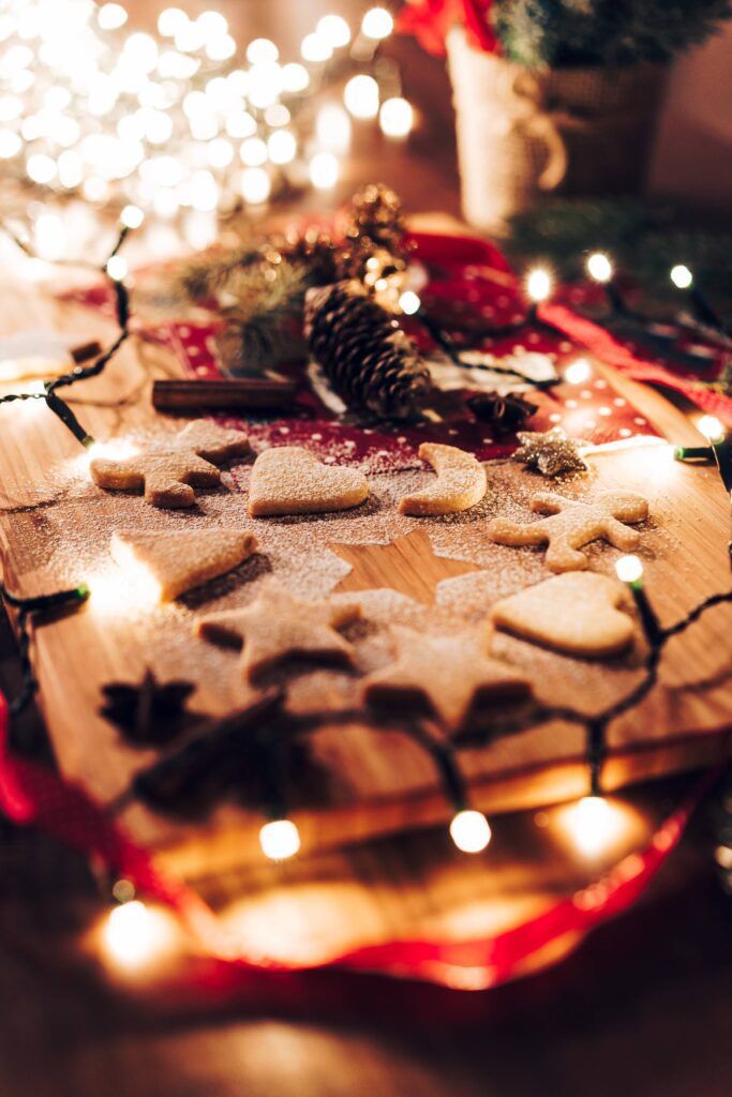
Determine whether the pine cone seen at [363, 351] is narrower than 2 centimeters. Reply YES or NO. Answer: NO
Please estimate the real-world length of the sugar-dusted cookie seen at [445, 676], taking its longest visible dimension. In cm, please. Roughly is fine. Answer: 6 centimeters
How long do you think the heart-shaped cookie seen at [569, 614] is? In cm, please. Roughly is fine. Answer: 6 centimeters
